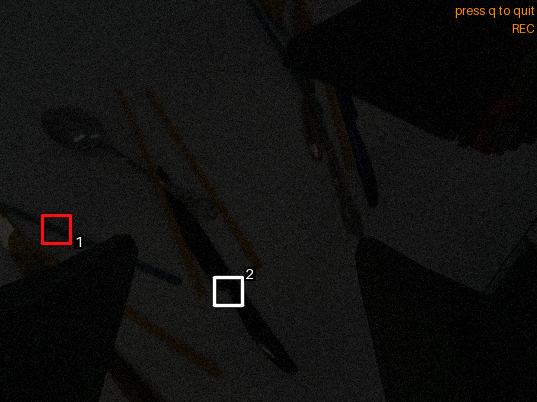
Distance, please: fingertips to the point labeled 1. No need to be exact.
Approximately 218 millimetres.
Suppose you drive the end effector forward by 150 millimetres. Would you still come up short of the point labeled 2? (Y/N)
N.
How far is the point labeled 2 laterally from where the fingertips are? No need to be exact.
22 millimetres to the left.
